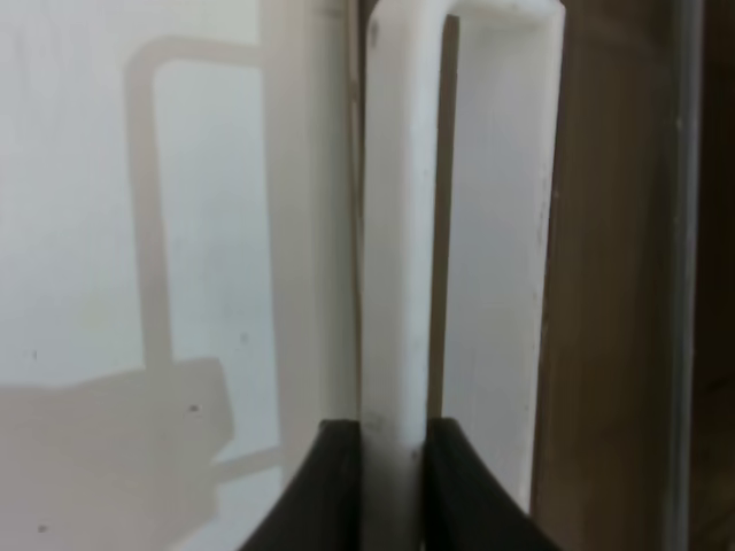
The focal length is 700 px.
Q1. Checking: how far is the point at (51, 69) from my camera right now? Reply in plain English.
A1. Seen from the camera, the point at (51, 69) lies at a depth of 14.3cm.

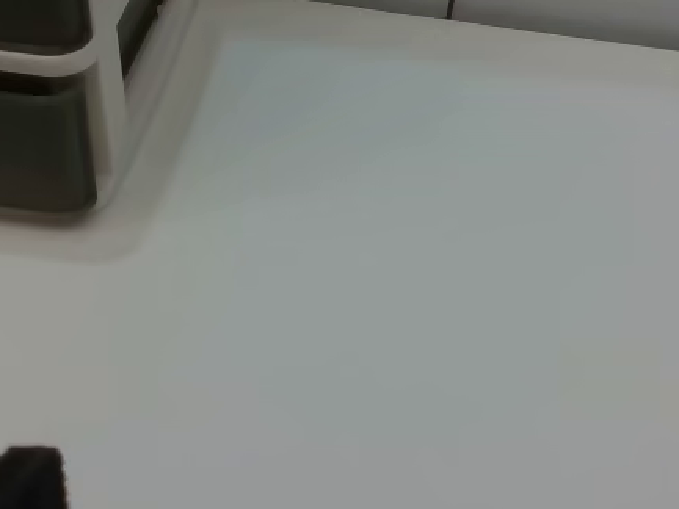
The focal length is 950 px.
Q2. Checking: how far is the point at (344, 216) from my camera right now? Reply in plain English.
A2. Seen from the camera, the point at (344, 216) lies at a depth of 51.9cm.

